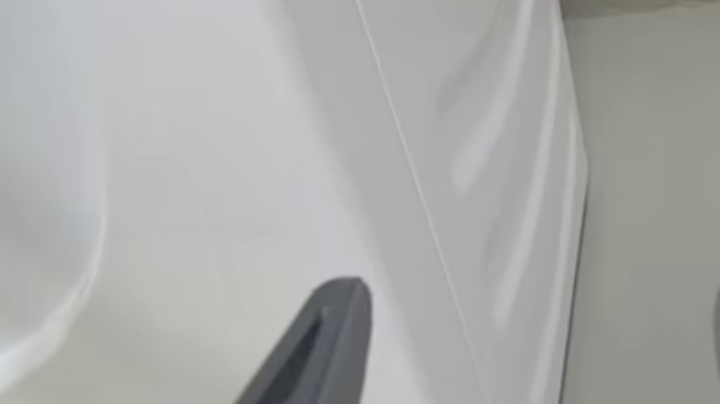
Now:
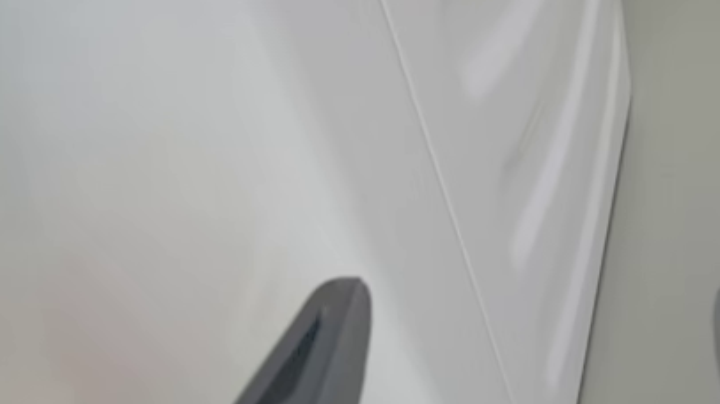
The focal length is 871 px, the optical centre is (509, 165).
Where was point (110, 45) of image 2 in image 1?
[208, 164]
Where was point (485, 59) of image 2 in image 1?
[466, 156]
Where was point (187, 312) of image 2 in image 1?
[242, 365]
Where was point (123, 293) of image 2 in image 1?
[191, 351]
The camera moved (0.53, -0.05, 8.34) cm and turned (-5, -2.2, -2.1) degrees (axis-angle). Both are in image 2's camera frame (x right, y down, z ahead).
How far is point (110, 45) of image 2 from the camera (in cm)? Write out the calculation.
Same point in image 1: (208, 164)
Lens distortion: small
Without the rotation = (208, 164) rotated by (5, 2.2, 2.1) degrees = (245, 78)
Shift in x = 245 - 110 = 135 px
Pixels from centre = 245 - 509 = -264 px
Depth = (focal length * move right - pixels from centre * move ahead) / shift = (871 * 0.53 - (-264) * 8.34) / 135 = (461.63 - (-2201.76)) / 135 = 2663.39 / 135 = 19.7 cm
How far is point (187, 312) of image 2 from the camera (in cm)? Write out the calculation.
Same point in image 1: (242, 365)
Lens distortion: small
Without the rotation = (242, 365) rotated by (5, 2.2, 2.1) degrees = (276, 276)
Shift in x = 276 - 187 = 89 px
Pixels from centre = 276 - 509 = -233 px
Depth = (focal length * move right - pixels from centre * move ahead) / shift = (871 * 0.53 - (-233) * 8.34) / 89 = (461.63 - (-1943.22)) / 89 = 2404.85 / 89 = 27.0 cm
